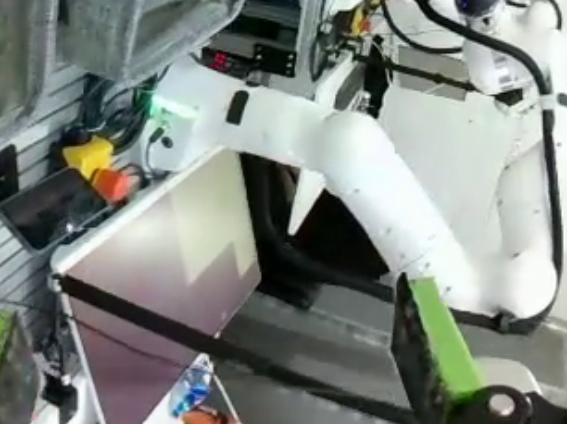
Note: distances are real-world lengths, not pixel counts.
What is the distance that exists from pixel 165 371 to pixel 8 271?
1.409 ft

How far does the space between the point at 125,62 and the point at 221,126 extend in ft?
1.82

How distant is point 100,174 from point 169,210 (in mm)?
309

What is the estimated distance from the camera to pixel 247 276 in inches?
58.34

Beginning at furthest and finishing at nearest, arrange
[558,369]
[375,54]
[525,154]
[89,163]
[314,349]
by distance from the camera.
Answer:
[558,369] → [314,349] → [375,54] → [525,154] → [89,163]

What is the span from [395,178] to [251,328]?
2.47 metres

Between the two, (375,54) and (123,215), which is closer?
(123,215)

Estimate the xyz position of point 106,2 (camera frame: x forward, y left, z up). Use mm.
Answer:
(464, 128, 153)

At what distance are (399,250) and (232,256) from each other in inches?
20.24

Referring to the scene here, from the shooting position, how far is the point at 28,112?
433mm

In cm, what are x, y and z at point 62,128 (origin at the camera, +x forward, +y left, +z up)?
(86.7, 29.7, 11.0)

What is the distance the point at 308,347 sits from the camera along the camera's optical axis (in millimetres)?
3376

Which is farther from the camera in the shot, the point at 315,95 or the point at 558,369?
the point at 558,369

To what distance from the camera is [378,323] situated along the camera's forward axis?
3.66m

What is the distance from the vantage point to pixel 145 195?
43.67 inches

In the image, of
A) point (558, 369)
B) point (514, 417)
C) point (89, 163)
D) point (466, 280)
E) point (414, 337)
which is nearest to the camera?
point (514, 417)

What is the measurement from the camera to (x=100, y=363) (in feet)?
3.31

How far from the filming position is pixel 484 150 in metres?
3.72

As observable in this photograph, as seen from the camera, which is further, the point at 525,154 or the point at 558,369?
the point at 558,369

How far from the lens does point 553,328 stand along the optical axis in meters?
4.24

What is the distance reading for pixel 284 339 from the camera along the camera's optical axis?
3.36 metres

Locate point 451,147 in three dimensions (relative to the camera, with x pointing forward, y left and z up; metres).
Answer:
(3.769, -0.965, 0.353)

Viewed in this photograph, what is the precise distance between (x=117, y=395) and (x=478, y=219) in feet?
10.69
